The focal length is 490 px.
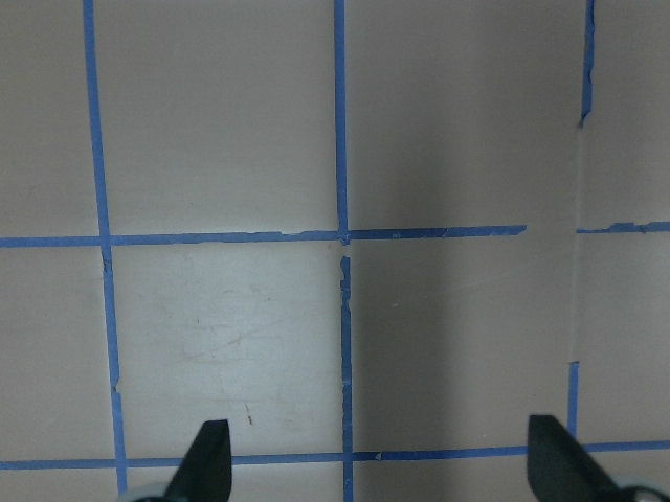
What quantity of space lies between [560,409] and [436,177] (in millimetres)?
282

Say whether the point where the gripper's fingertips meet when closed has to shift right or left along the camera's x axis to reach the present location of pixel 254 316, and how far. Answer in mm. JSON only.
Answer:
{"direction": "left", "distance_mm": 98}

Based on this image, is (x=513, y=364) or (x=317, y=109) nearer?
(x=317, y=109)

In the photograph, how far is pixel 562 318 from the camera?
508mm

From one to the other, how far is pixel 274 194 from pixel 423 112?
0.554ft

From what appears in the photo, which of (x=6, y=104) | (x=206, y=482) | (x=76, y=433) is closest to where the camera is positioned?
(x=206, y=482)

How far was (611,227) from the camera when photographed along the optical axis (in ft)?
1.633

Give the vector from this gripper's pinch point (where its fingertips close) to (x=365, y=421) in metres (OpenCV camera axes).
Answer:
(0.017, 0.122, 0.356)

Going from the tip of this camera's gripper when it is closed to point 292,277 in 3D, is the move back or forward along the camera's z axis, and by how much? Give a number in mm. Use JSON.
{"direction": "forward", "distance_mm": 337}

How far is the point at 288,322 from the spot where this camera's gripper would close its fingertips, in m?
0.349

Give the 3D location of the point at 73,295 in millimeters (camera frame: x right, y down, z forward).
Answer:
(-270, 43, 495)

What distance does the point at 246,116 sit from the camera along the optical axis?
0.480 meters

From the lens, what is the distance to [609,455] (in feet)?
1.725

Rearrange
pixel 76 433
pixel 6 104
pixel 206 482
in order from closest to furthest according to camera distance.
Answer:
pixel 206 482 < pixel 6 104 < pixel 76 433

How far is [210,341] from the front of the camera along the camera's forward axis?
0.503 metres

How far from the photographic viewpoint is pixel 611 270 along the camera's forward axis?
50.3 centimetres

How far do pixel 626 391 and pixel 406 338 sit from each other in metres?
0.244

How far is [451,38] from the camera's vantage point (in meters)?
0.475

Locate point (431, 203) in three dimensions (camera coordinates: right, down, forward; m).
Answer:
(0.095, -0.050, 0.492)

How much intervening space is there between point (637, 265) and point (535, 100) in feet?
0.658

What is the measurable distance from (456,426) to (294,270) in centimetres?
24.0

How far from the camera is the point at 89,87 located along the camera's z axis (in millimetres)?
474

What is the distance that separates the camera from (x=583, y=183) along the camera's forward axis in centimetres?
49.2

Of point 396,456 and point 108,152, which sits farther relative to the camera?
point 396,456

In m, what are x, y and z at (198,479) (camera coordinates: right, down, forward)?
(-0.033, 0.054, 0.115)

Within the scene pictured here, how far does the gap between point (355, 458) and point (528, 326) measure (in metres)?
0.230

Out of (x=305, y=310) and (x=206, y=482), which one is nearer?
(x=206, y=482)
